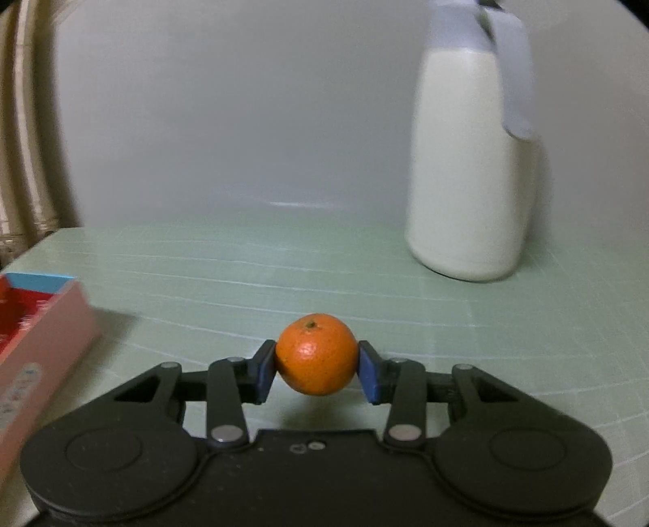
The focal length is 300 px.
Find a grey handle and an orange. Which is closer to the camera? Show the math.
Grey handle: at (512, 103), depth ≈ 14.2 cm
Orange: at (316, 350), depth ≈ 11.5 cm
Comparison: 11.5 < 14.2
Answer: orange
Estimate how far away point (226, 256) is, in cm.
32.7
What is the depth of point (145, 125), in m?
0.400
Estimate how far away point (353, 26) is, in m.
0.273
